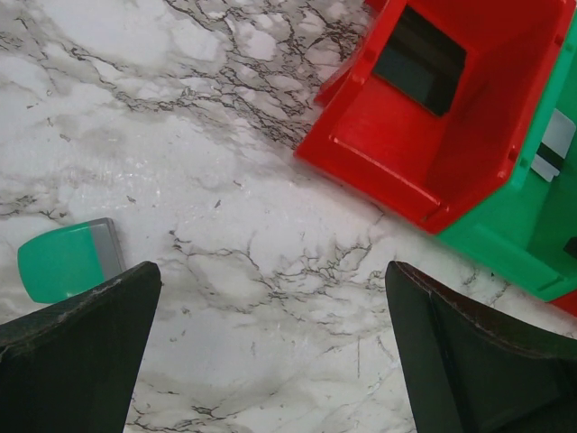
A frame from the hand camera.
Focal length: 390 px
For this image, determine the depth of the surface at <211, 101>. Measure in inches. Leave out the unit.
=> 10.6
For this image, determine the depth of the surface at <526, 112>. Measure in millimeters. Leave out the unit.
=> 248
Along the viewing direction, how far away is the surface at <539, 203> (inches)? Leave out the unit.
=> 13.3
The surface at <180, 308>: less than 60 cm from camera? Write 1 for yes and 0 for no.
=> 1
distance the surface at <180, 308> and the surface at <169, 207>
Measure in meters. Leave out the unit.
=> 0.068
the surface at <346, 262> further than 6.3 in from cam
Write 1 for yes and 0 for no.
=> 1
